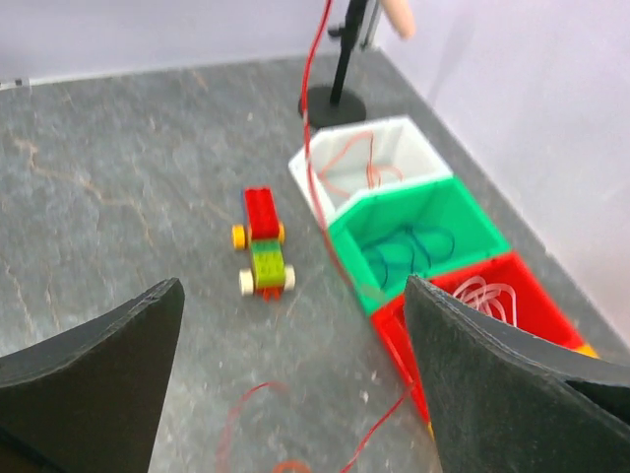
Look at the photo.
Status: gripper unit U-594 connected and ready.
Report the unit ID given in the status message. U-594
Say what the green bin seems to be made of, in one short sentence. It seems to be made of plastic.
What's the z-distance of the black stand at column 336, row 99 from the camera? 70 cm
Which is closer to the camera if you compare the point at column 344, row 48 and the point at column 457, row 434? The point at column 457, row 434
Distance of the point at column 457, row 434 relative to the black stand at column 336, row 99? 65 cm
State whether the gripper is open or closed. The gripper is open.
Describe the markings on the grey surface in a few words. Small, scattered pale flecks
